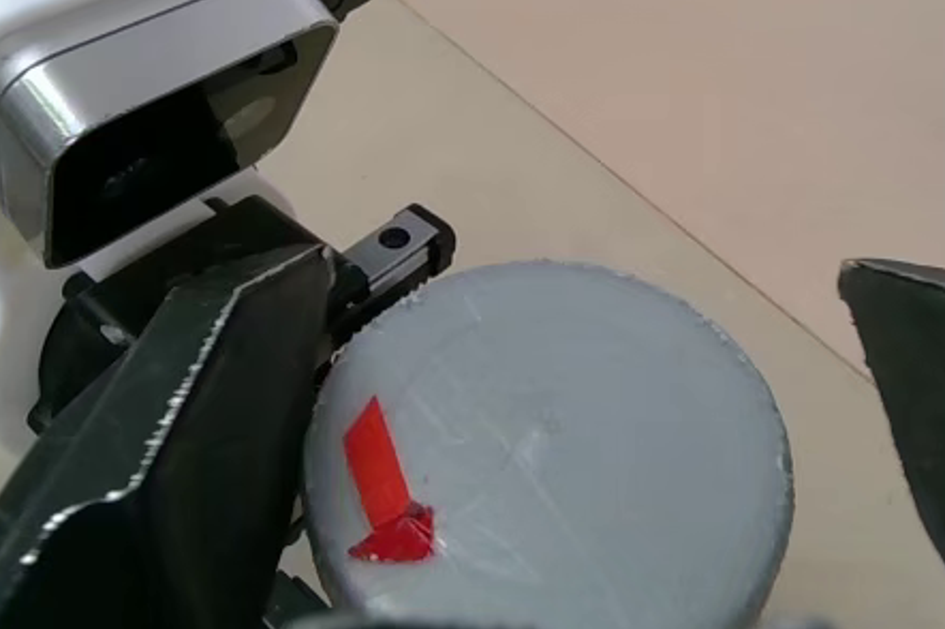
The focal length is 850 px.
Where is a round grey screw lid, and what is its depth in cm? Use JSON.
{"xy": [591, 443], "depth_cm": 8.6}
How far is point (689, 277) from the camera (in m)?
0.376
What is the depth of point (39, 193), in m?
0.100
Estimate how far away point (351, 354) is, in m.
0.091
